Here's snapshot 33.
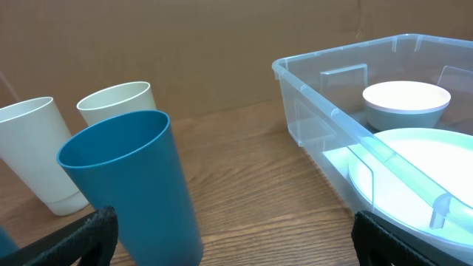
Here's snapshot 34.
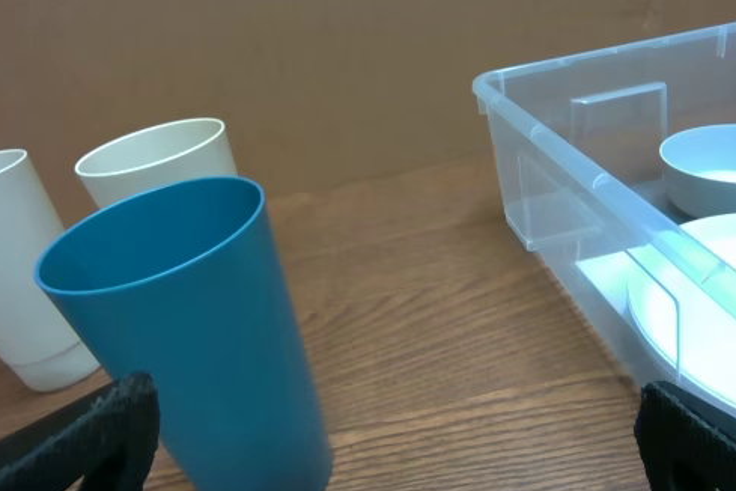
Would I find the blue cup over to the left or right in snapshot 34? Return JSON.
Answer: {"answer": "left"}
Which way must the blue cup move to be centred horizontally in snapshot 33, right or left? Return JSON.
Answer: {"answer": "right"}
